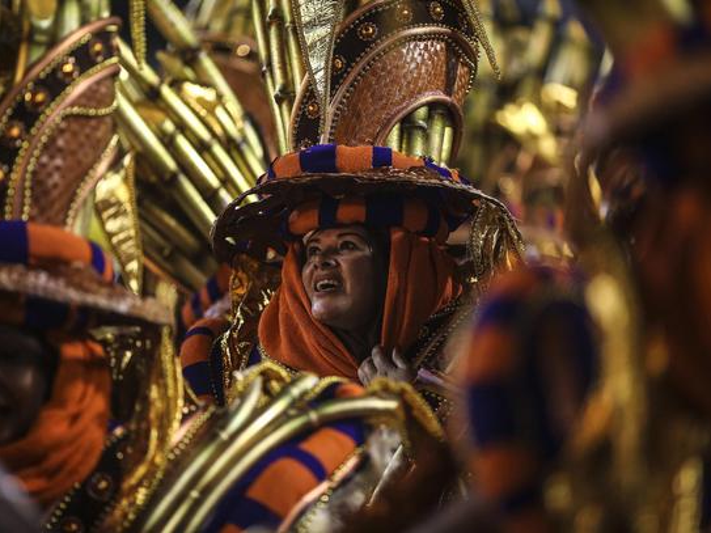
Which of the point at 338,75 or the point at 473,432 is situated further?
the point at 338,75

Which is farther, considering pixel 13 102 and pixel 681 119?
pixel 13 102

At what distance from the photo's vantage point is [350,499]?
16.9 feet

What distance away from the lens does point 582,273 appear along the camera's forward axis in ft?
12.1

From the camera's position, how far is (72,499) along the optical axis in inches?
203

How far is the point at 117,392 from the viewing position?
5.41 m

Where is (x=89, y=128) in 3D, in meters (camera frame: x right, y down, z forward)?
(-0.45, -0.23, 6.86)

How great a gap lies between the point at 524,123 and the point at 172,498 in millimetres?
10946

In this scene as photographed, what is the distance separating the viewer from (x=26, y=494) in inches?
199

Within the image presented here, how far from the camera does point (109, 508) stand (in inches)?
203

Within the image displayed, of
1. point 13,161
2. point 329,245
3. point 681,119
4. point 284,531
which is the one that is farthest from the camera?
point 329,245

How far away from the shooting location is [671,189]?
342 cm

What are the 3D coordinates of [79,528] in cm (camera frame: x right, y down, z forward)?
(-35, 34, 514)

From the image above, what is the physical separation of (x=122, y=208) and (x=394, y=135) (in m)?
0.70

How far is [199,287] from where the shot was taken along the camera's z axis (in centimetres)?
1015

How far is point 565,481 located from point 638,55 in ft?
1.18

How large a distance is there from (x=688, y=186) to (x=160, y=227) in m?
6.73

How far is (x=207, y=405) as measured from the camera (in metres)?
5.44

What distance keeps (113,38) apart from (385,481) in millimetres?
1931

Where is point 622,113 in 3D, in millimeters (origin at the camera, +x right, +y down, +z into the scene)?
(222, -127, 3343)

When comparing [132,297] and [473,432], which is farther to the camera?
[132,297]

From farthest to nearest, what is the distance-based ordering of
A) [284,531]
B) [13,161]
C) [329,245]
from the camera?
1. [329,245]
2. [13,161]
3. [284,531]

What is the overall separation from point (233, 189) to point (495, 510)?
21.2ft
